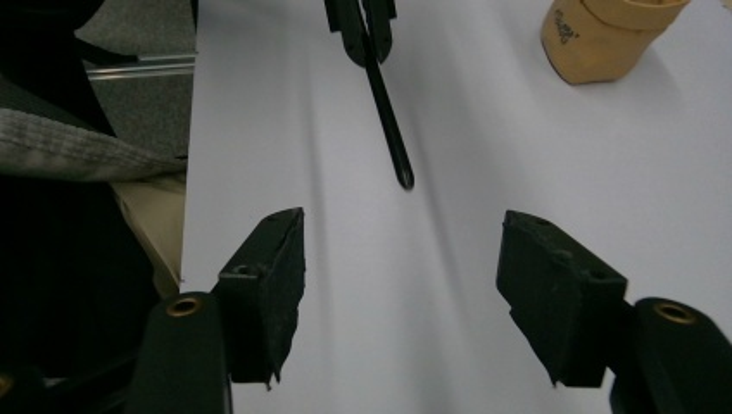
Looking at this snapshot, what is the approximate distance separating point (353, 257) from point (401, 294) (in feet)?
0.127

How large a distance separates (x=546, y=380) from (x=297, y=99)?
0.854 ft

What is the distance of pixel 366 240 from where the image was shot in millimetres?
252

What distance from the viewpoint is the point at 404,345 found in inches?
8.80

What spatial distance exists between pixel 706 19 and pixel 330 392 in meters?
0.467

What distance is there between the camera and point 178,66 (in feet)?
2.972

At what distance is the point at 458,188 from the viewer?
270 mm

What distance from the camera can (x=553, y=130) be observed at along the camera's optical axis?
29.5 cm

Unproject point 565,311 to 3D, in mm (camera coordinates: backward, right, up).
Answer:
(-73, 39, -21)

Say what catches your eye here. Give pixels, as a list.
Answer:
- rod [389, 130]

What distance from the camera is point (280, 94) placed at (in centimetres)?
30.3

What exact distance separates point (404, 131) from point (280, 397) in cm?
20.0

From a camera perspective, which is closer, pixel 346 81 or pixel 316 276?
pixel 316 276

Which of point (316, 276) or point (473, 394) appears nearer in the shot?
point (473, 394)

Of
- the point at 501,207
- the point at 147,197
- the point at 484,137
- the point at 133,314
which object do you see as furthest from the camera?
the point at 147,197

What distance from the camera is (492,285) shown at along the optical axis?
24.0 cm

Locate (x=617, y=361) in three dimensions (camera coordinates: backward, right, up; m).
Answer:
(-0.069, 0.046, -0.029)

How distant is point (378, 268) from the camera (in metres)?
0.244
